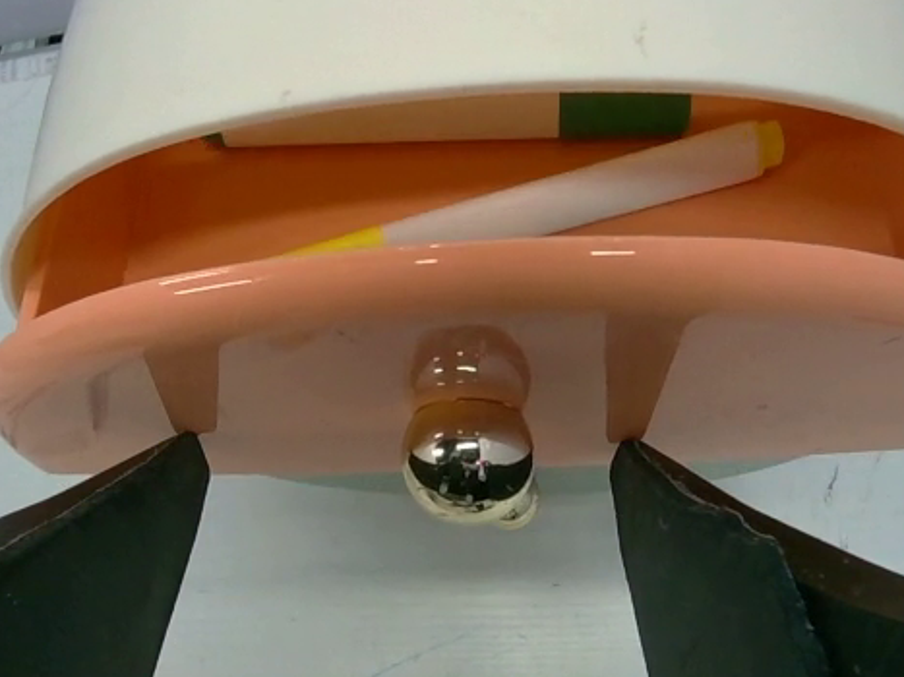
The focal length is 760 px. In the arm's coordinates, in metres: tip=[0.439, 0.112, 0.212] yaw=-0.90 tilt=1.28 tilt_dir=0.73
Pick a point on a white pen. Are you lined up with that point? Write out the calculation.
White pen: at (593, 190)
Going straight down, the gripper lands at: (503, 582)
Offset right in the image ≈ 0.040 m
Offset up in the image ≈ 0.055 m
Image right, in the arm's axes = (cos(yaw), sin(yaw)) = (cos(-0.90), sin(-0.90)) = (0.622, -0.783)
Image up, in the arm's axes = (-sin(yaw), cos(yaw)) = (0.783, 0.622)
Move = offset right * image right + offset up * image up = 0.040 * (0.622, -0.783) + 0.055 * (0.783, 0.622) = (0.068, 0.003) m
New position = tip + move = (0.439, 0.112) + (0.068, 0.003) = (0.507, 0.115) m
Distance to move = sqrt(0.068^2 + 0.003^2) = 0.068 m
Lined up (within 0.02 m)? 0.068 >= 0.02, so no
